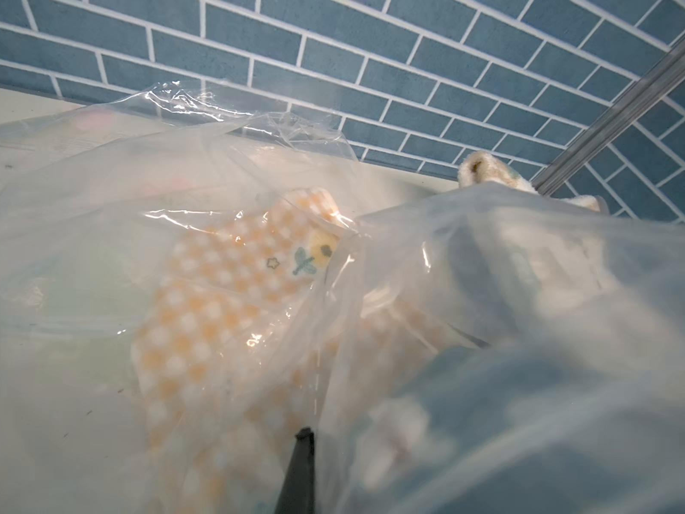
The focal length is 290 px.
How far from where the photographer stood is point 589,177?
0.61 metres

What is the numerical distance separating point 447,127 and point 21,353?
22.93 inches

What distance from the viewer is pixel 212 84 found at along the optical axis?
37.5 cm

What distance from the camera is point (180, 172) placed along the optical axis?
1.079ft

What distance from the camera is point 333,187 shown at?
41.4 cm

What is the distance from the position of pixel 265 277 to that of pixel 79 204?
19.6cm

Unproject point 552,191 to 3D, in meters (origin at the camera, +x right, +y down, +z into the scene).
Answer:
(0.440, -0.128, 0.657)

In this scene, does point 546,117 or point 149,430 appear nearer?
point 149,430

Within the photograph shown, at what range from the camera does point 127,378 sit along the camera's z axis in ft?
0.67

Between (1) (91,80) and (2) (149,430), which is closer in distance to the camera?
(2) (149,430)

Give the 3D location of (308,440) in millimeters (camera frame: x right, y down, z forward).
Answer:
(-11, 52, 84)

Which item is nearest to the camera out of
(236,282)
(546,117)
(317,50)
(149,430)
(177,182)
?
(149,430)

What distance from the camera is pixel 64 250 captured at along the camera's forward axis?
0.23m

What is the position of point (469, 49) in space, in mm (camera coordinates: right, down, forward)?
(168, -263, 416)

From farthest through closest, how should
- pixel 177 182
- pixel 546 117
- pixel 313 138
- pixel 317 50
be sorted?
pixel 546 117 > pixel 313 138 > pixel 317 50 > pixel 177 182

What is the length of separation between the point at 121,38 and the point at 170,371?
0.36 metres

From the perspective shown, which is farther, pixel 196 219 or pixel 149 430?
pixel 196 219

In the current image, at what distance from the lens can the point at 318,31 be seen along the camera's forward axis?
0.36 meters

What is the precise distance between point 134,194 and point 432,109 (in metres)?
0.43

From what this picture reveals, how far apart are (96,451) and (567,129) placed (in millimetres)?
772

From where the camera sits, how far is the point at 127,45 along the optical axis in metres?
0.32

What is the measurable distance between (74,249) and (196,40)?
10.39 inches

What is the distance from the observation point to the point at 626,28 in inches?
17.46
